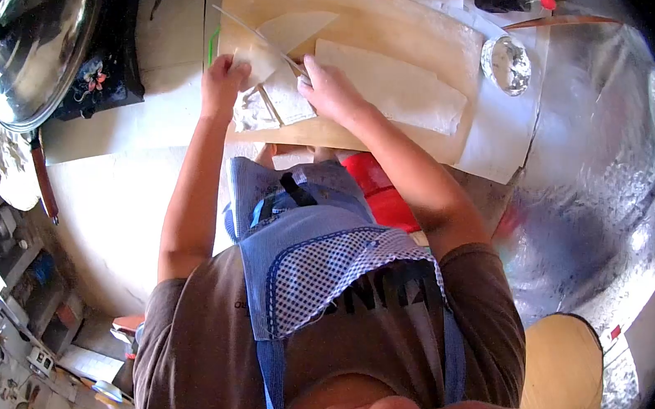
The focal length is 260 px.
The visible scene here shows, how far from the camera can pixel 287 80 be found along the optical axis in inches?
17.23

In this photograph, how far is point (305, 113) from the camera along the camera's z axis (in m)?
0.48

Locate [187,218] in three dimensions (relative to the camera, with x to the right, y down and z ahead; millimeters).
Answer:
(-188, 17, 309)

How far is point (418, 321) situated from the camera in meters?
0.20

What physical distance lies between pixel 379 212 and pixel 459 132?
33.1 centimetres

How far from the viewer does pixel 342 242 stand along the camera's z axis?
26.5cm

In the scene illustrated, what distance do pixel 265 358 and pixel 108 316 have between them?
7.872ft

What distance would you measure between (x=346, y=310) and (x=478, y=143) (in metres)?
0.58

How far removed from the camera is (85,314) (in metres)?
1.38

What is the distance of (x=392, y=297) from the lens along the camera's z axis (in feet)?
0.72

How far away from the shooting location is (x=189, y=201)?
1.026ft

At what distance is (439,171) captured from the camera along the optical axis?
1.071ft

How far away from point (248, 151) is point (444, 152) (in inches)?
39.64

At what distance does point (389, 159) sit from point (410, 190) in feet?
0.17

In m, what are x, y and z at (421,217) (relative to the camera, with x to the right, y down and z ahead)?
(0.134, 0.016, 0.347)

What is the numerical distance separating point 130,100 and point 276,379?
0.56 metres

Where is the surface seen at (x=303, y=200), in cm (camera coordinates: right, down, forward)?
(-4.8, -0.8, 50.6)

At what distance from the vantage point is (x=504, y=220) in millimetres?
723
